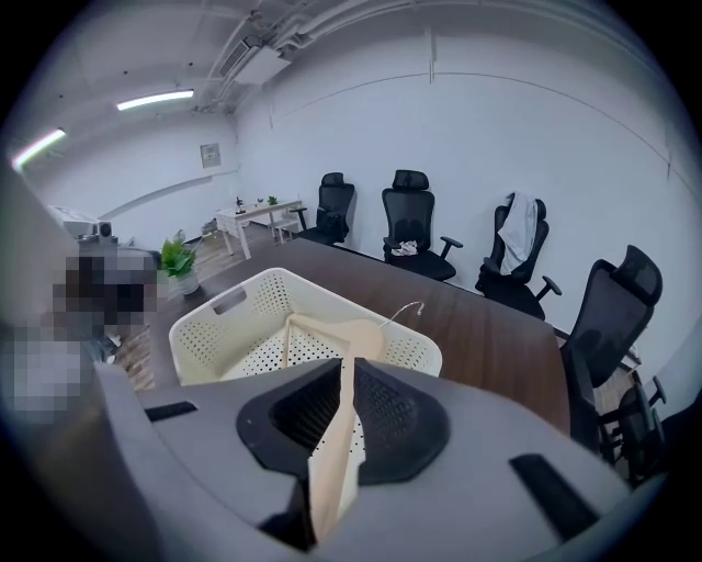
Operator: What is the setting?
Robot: An office or meeting room
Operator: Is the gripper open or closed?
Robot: Closed, or nearly so
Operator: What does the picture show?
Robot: A fisheye view from a gripper over a cream plastic basket on a dark wooden table, with black mesh office chairs along a white wall behind it.
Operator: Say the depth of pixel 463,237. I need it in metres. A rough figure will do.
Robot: 1.4 metres
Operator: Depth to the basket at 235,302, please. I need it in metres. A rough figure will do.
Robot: 0.3 metres
